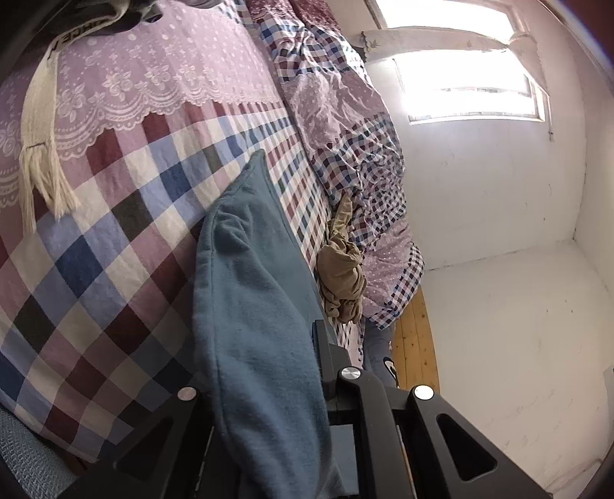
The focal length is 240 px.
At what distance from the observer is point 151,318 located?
0.125 m

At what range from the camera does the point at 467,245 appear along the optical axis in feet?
5.016

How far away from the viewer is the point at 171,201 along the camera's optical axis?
14.7 centimetres

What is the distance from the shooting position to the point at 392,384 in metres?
0.922

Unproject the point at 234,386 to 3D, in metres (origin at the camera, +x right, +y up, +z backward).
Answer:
(-0.022, -0.038, -0.066)

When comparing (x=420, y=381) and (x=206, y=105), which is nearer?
(x=206, y=105)

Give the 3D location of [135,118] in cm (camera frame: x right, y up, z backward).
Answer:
(-11.4, 10.1, -10.7)

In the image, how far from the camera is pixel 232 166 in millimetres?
212

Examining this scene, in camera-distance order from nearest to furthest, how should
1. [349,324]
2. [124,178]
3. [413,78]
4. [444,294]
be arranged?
1. [124,178]
2. [349,324]
3. [413,78]
4. [444,294]

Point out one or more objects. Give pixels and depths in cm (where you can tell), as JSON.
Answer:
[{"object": "crumpled tan garment", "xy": [342, 269], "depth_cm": 47.9}, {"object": "rumpled quilt", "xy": [357, 154], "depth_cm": 76.7}, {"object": "checked bedsheet", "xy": [96, 246]}, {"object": "blue fleece garment", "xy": [253, 315]}, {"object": "cream scarf", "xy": [40, 127]}]

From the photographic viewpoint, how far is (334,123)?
63.5cm

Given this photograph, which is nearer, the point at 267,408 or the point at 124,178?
the point at 267,408

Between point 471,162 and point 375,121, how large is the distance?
86.9cm

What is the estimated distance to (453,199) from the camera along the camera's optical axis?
4.364 feet

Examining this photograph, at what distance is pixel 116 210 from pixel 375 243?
3.419 feet

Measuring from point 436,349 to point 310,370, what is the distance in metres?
1.512

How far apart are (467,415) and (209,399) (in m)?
1.451

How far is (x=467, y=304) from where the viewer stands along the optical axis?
1.367 metres
